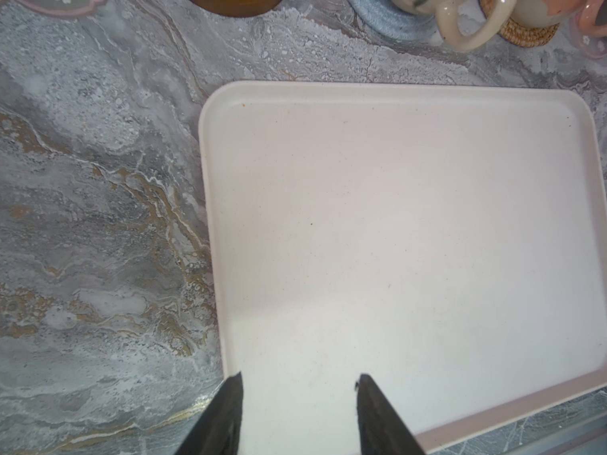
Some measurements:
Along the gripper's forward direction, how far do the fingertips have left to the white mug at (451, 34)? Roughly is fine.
18 cm.
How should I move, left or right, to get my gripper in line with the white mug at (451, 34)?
Right.
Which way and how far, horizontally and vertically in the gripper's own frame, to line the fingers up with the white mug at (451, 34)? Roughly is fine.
Right: 12 cm, up: 12 cm.
